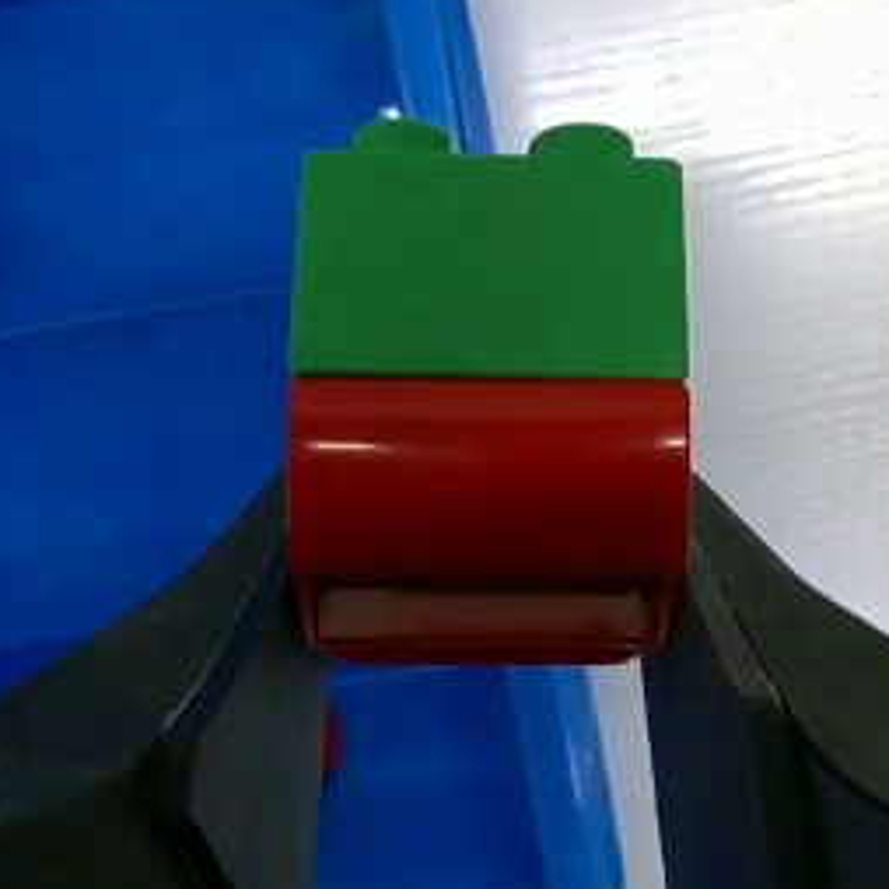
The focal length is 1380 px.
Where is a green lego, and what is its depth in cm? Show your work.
Position in the image: (537, 264)
Edge pixels: (300, 247), (685, 252)
Apparent size = √((685 - 300)² + (252 - 247)²) = 385 px
Actual size ≈ 3.1 cm
Depth = focal length × actual size / apparent size = 1380 × 3.1 / 385 = 11.1 cm
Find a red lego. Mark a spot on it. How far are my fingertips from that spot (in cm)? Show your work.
Where the fingertips would meet: at (486, 483), depth ≈ 14.9 cm
Red lego: at (474, 519), depth ≈ 10.7 cm
Ahead = object depth - fingertip depth = 10.7 - 14.9 = -4.2 cm
Right of the fingertips ≈ 0.0 cm
Down from the fingertips ≈ -0.3 cm
Straight-line distance = √(ahead² + right² + down²) = √((-4.2)² + 0.0² + (-0.3)²) = 4.2 cm
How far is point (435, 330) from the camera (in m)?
0.108
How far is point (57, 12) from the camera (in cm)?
34.1
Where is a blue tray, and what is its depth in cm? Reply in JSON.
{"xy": [1, 404], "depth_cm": 34.8}
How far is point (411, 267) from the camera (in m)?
0.109
